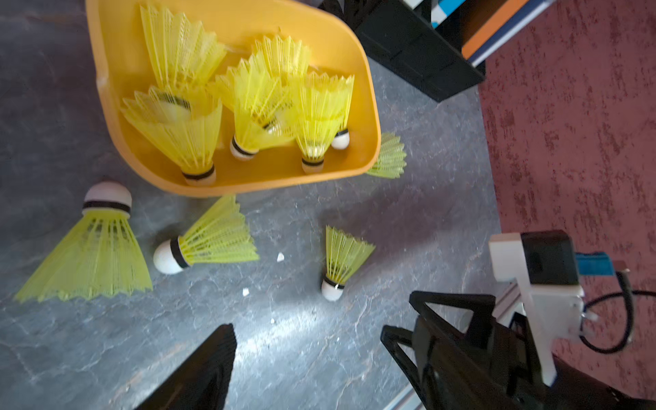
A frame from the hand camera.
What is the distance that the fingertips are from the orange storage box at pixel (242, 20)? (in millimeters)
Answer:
260mm from the fingertips.
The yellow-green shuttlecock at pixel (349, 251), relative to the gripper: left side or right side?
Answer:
Right, no doubt.
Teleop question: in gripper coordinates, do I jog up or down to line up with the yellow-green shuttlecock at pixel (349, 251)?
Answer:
The gripper should go down.
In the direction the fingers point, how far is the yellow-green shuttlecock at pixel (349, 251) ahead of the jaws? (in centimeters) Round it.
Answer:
15cm forward.
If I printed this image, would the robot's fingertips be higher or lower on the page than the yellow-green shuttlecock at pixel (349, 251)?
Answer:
In the image, the robot's fingertips appear lower than the yellow-green shuttlecock at pixel (349, 251).
